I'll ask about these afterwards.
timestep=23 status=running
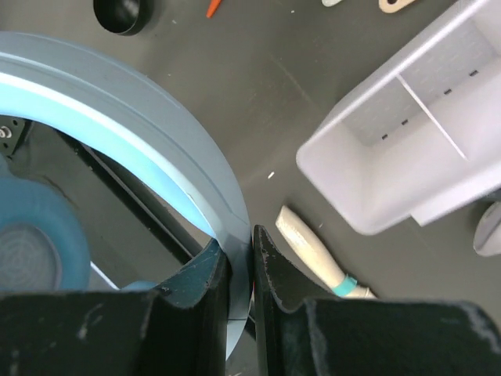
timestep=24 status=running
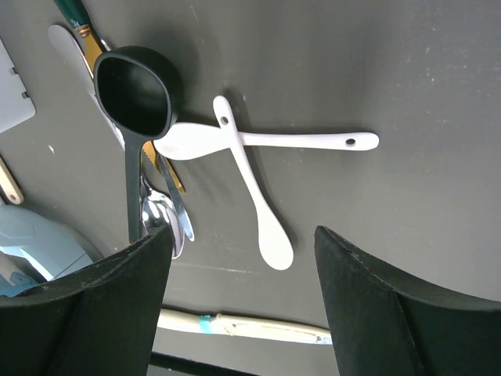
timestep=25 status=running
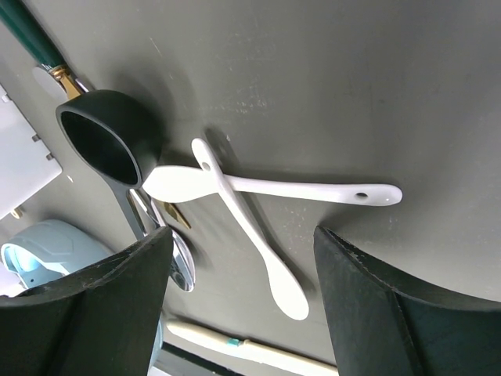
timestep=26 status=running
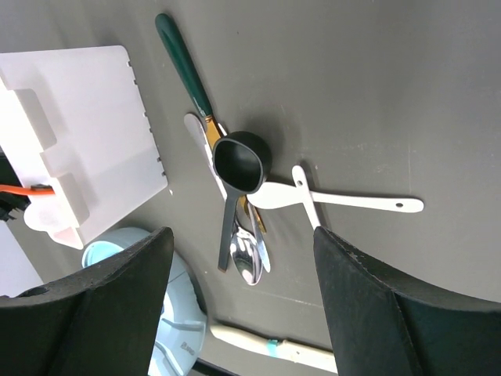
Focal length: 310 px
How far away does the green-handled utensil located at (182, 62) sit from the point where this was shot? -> 235 mm
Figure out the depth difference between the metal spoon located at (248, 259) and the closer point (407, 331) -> 228 mm
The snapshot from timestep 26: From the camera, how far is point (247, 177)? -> 241 mm
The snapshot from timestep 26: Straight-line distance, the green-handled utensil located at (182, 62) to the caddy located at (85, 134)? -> 93 mm
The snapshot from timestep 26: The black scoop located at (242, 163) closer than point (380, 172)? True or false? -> false
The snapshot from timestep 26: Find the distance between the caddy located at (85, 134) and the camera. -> 238 mm
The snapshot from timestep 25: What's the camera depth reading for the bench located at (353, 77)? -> 98 mm
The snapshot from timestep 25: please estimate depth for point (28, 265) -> 365 mm
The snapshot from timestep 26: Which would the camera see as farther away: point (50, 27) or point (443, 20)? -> point (50, 27)
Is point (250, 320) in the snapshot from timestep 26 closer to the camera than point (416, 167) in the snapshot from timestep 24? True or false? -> false
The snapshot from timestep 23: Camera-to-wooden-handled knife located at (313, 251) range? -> 268 mm
